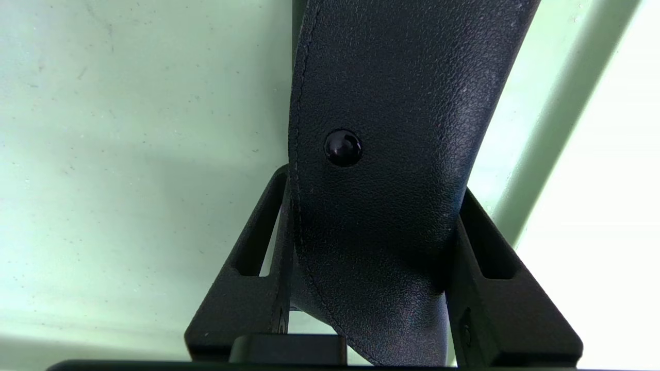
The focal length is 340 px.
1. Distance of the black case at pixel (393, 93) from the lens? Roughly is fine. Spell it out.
nine centimetres
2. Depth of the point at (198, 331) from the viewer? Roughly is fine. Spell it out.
seven centimetres
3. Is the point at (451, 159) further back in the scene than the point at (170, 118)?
nope
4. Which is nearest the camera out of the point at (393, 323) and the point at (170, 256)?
the point at (393, 323)
